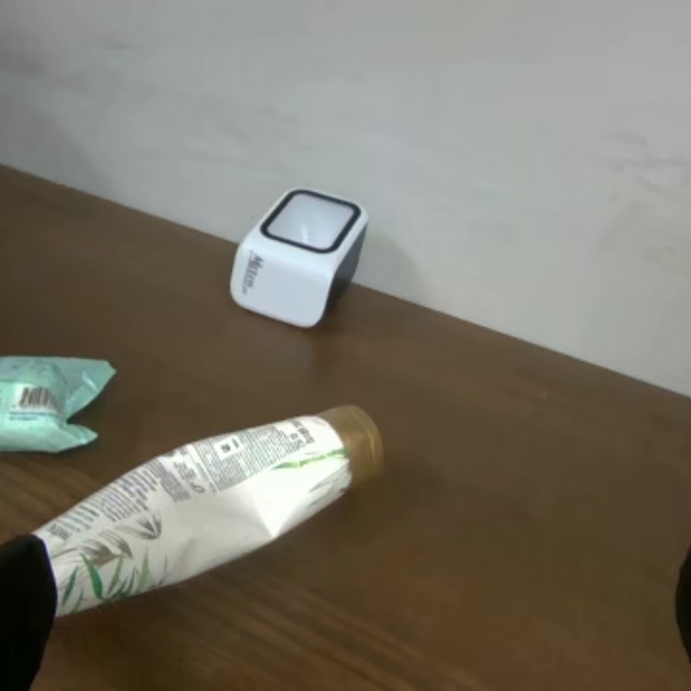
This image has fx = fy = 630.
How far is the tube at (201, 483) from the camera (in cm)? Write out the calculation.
True size ≈ 6.1 cm
Edges: (184, 445), (233, 556)
Apparent size = √((233 - 184)² + (556 - 445)²) = 121 px
Depth = focal length × true size / apparent size = 630 × 6.1 / 121 = 31.8 cm
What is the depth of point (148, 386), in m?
0.43
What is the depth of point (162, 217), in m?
0.73
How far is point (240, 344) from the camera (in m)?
0.51
